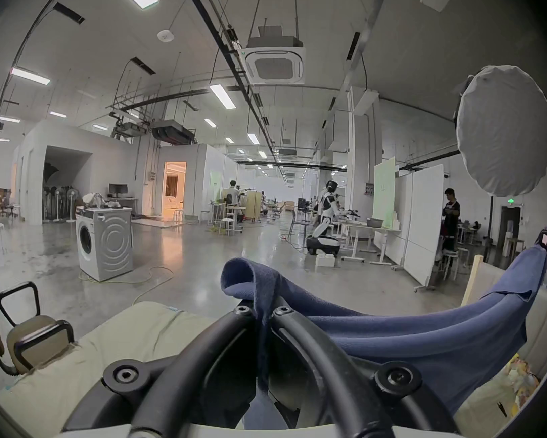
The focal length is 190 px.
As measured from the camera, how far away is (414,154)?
5714mm

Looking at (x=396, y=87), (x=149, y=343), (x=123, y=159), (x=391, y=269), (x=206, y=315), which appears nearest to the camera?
(x=149, y=343)

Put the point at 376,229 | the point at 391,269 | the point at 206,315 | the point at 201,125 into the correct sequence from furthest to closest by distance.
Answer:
the point at 201,125 > the point at 376,229 > the point at 391,269 > the point at 206,315

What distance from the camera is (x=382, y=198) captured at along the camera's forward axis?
3677 millimetres

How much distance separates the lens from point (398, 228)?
3.16 m

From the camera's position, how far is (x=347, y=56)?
3.65 m

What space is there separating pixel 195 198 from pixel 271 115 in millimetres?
4558

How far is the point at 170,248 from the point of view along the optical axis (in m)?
3.38

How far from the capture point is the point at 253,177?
23.051 ft

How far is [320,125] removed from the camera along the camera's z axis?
7.18 meters

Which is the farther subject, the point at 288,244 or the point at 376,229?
the point at 288,244

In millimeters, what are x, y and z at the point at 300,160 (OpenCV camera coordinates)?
(1065, -2274, 7208)

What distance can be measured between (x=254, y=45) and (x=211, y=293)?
11.217 ft

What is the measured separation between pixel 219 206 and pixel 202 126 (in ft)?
11.41

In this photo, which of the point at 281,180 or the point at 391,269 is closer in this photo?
the point at 391,269

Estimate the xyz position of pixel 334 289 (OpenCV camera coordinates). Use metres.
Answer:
(0.810, 0.923, 2.343)

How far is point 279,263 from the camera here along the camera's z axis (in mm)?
3309

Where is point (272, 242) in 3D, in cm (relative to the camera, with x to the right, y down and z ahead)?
(-2.3, 59.8, 483.6)

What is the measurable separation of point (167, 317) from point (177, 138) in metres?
6.75

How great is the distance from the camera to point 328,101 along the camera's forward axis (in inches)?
231.68

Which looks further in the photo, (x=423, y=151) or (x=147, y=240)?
(x=423, y=151)

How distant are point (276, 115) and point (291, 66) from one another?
5.06 metres

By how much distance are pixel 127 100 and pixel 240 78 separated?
513.5 cm
